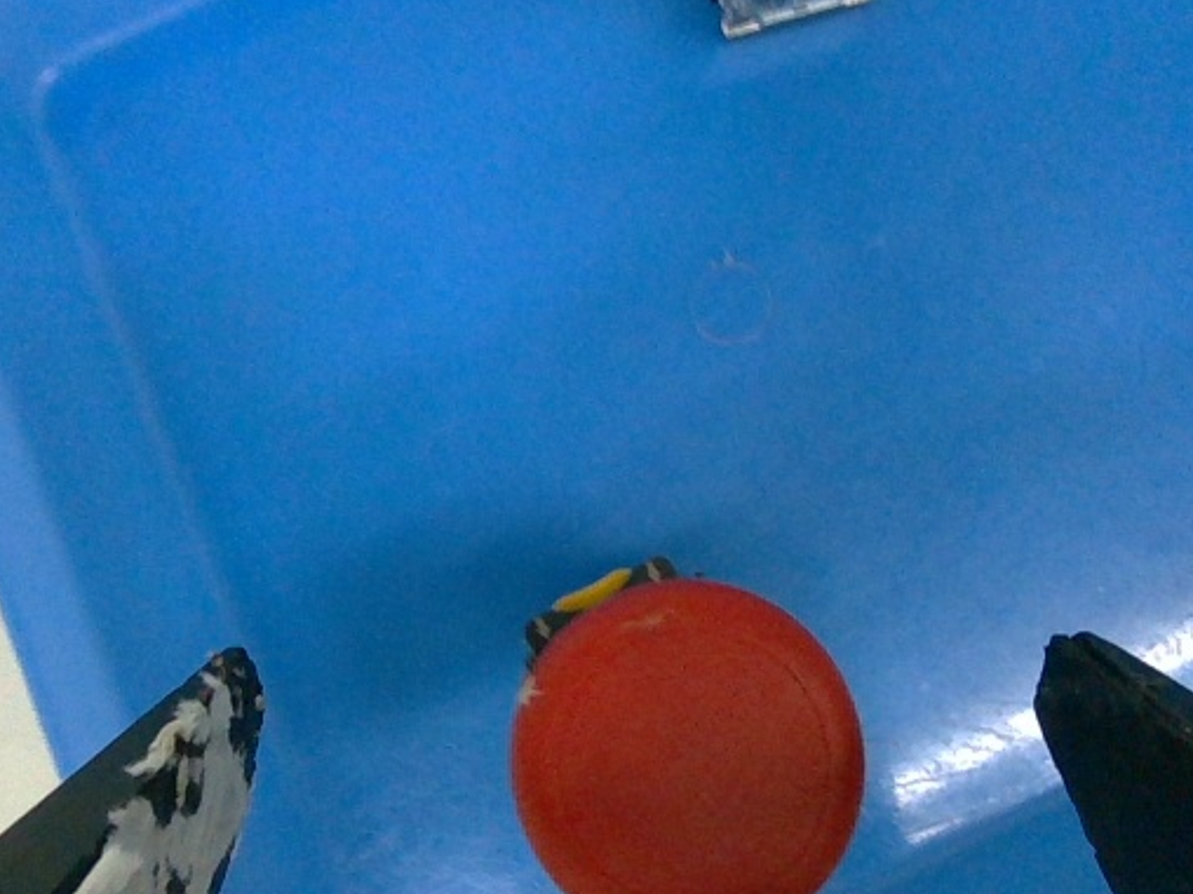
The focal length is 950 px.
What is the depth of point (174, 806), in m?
0.078
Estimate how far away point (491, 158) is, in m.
0.192
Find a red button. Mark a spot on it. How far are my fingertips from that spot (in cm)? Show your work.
Where the fingertips would meet: at (656, 674), depth ≈ 10.0 cm
Red button: at (689, 763), depth ≈ 10.0 cm
Ahead = object depth - fingertip depth = 10.0 - 10.0 = 0.0 cm
Right of the fingertips ≈ 0.4 cm
Down from the fingertips ≈ 1.0 cm
Distance = √(ahead² + right² + down²) = √(0.0² + 0.4² + 1.0²) = 1.1 cm
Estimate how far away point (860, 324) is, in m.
0.185
